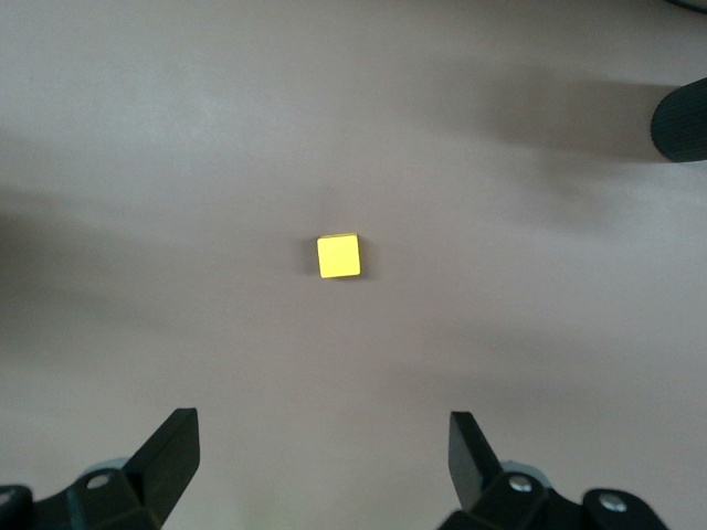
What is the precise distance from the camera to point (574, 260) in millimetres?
578

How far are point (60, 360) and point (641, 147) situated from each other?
85.5 cm

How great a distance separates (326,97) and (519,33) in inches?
10.12

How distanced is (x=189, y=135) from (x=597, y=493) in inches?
23.02

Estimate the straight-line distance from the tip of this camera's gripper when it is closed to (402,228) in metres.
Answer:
0.433

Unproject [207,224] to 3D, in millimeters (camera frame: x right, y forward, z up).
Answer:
(-203, 580, 57)

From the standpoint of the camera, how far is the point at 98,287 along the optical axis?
59.6 centimetres

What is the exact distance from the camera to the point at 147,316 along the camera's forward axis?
601 mm

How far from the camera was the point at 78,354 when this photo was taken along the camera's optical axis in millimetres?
612

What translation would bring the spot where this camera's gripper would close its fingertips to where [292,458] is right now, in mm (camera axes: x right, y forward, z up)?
(-84, 467, -225)

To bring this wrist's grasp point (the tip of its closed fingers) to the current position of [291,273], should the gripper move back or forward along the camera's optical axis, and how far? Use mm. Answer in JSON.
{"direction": "forward", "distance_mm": 424}

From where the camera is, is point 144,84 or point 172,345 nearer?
point 144,84

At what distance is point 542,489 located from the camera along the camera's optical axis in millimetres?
100

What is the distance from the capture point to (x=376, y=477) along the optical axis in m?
0.633

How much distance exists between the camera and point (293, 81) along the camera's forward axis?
21.61 inches

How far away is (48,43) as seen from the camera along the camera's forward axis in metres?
0.547

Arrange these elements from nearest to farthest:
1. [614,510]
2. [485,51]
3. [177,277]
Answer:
[614,510] < [485,51] < [177,277]

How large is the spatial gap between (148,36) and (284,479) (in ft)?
2.105

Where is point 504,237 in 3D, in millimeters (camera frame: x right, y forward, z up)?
(199, 575, 39)

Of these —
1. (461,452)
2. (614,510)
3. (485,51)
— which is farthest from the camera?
(485,51)

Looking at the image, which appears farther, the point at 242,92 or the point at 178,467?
the point at 242,92

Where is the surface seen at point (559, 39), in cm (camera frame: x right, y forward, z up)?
(25.7, 53.5, 28.8)

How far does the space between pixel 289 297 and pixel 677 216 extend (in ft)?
1.753

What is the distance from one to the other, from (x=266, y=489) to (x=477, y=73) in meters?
0.659

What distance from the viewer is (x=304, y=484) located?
0.637 m

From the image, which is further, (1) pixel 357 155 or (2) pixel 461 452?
(1) pixel 357 155

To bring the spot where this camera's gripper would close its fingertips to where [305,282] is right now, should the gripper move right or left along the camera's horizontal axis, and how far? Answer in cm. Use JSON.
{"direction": "left", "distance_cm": 5.9}
